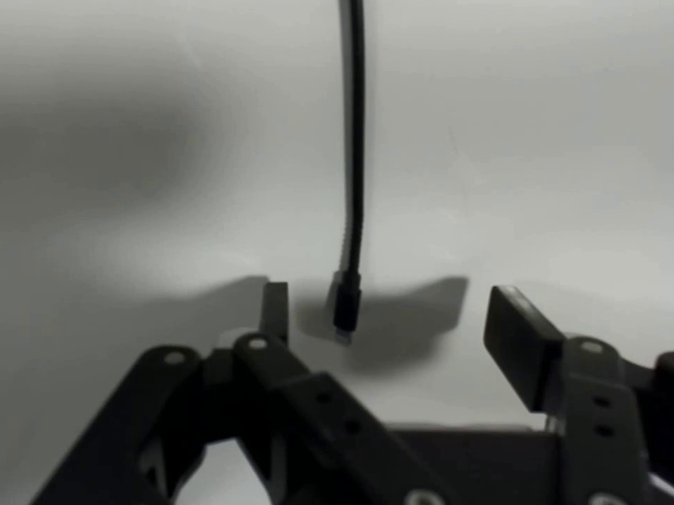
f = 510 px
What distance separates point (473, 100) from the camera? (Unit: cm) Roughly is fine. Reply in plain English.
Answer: From where the picture was taken, point (473, 100) is about 16 centimetres away.
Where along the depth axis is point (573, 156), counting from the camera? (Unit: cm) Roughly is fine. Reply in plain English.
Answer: Point (573, 156) sits 17 centimetres from the camera.
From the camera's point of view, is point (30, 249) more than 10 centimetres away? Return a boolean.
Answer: true
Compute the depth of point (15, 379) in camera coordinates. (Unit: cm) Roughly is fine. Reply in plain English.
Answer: Point (15, 379) appears at a camera distance of 17 centimetres.
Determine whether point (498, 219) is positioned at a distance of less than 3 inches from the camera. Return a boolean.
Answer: false
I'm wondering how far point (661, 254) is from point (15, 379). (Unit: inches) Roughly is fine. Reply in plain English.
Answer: Measured point to point, point (15, 379) and point (661, 254) are 9 inches apart.
